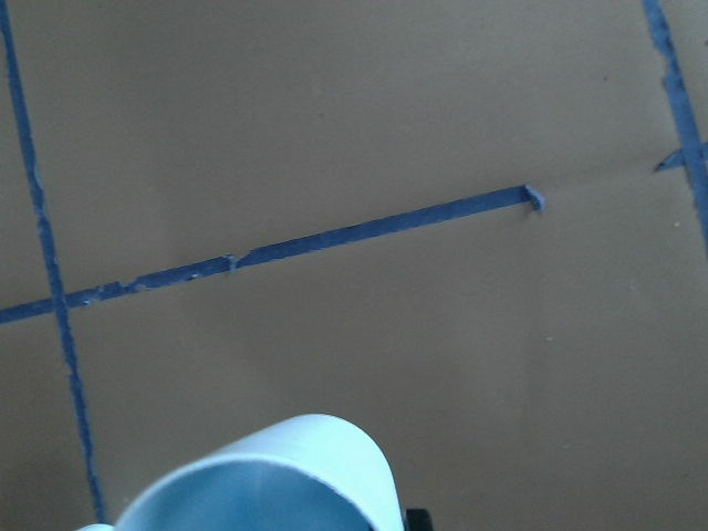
Please report how much more distance separates the camera from the spot at (147, 179) than from the spot at (656, 433). Use mm. Answer in JSON. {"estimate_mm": 54}
Please report how much more distance separates the camera from the spot at (102, 268) than from the spot at (572, 332). Use mm. Answer in JSON. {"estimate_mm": 51}
Give the depth of the spot at (343, 318) relative to the camera. Use mm. Answer in JSON. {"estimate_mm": 308}
